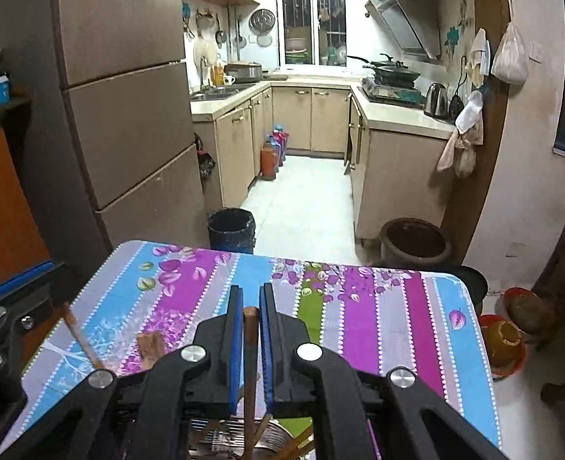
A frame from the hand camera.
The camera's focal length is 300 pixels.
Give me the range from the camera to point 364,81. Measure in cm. 215.3 cm or so.
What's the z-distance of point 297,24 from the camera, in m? Maybe 2.769 m.
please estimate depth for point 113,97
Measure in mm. Looks like 668 mm.
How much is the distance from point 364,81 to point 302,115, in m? They're about 0.820 m apart.
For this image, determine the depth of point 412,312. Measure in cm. 48.9 cm, roughly.
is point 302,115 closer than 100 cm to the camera nope
